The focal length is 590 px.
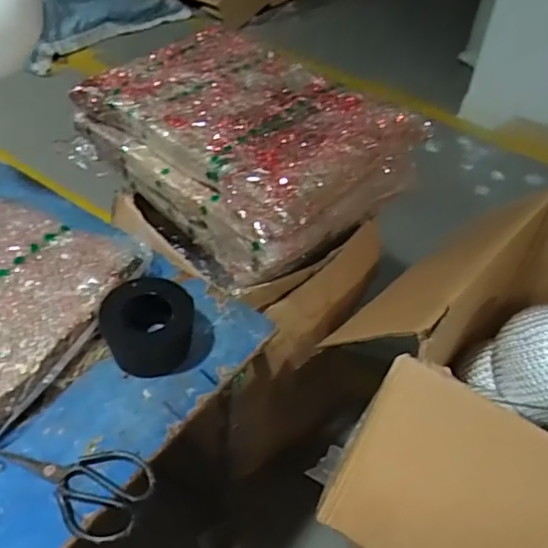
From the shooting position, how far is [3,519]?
62.5 centimetres

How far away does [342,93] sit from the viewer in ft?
3.600

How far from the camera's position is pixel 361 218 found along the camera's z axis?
1.094m

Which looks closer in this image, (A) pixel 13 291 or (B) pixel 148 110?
(A) pixel 13 291

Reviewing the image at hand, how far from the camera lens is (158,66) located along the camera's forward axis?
1152 mm

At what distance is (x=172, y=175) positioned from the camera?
1.007 metres

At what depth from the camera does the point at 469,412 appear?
2.869 feet

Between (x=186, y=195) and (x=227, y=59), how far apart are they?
1.223 feet

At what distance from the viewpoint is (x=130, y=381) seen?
76.4 cm

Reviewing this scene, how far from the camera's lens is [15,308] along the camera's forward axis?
762mm

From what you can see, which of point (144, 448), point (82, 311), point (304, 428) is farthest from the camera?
point (304, 428)

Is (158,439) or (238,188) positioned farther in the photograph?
(238,188)

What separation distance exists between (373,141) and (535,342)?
43.4 cm

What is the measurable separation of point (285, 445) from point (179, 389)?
641 mm

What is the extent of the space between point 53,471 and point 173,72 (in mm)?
769

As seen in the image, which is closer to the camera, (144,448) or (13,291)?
(144,448)

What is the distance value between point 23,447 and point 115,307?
0.194 meters

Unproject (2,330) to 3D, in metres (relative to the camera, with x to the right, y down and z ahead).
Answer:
(-0.342, 0.071, 0.737)

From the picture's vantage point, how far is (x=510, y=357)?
100.5 cm

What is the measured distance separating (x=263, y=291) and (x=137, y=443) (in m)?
0.355

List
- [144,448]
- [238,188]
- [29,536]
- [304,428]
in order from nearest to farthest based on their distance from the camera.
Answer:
[29,536], [144,448], [238,188], [304,428]

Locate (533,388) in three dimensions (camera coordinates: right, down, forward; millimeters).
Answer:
(437, 193, 985)

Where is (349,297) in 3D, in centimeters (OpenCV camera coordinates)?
(14.6, 4.5, 112.2)
